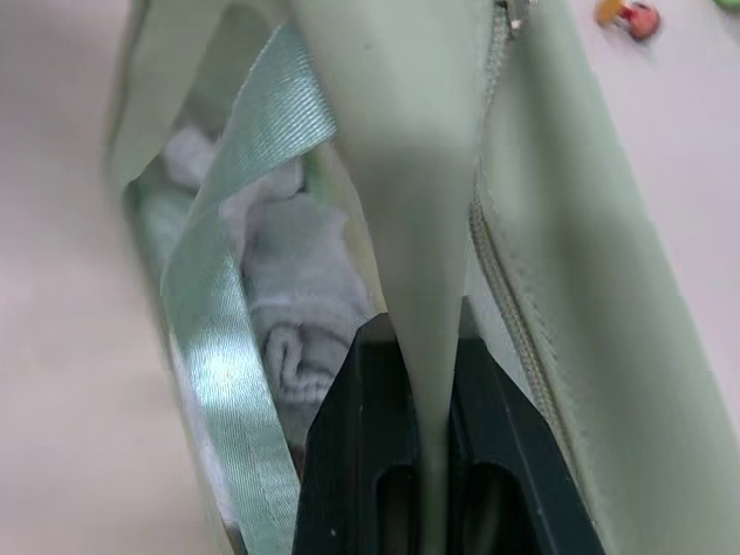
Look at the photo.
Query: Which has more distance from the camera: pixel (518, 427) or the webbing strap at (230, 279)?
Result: the webbing strap at (230, 279)
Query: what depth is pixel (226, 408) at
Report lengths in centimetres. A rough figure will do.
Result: 11 centimetres
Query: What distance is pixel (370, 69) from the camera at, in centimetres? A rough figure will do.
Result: 6 centimetres
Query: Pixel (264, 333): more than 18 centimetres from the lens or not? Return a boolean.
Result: false
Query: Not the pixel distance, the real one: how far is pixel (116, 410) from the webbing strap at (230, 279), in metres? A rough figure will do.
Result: 0.09 metres
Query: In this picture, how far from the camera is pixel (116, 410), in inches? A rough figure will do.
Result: 7 inches
